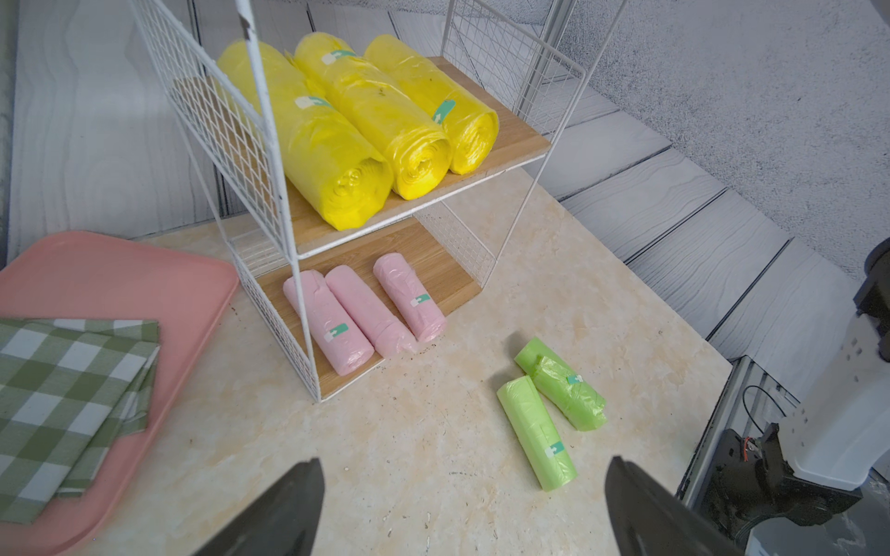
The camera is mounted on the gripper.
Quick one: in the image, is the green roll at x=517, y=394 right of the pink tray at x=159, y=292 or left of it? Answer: Right
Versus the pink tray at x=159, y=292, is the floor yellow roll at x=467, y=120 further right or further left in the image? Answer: Right
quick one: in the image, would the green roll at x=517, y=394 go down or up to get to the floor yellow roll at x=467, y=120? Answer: Up
